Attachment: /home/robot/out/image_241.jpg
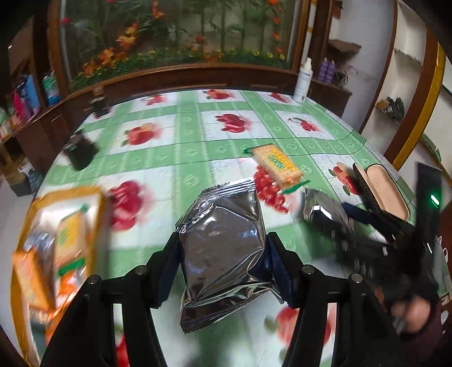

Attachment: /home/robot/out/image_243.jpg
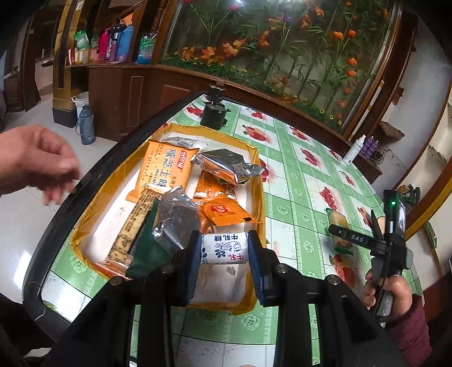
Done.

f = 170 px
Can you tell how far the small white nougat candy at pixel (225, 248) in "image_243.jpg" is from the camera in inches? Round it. 4
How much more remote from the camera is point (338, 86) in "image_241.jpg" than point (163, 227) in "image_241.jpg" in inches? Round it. 35
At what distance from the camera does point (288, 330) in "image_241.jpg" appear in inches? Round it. 5
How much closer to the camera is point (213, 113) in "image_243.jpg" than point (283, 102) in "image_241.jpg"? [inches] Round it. 4
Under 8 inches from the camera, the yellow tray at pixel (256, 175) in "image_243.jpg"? No
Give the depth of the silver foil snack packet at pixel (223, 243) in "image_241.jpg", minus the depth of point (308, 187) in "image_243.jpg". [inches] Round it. -11
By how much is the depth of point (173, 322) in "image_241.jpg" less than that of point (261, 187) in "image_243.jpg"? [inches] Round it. 4
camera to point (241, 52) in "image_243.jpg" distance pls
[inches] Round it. 40
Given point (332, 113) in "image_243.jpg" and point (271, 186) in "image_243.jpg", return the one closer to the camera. point (271, 186) in "image_243.jpg"
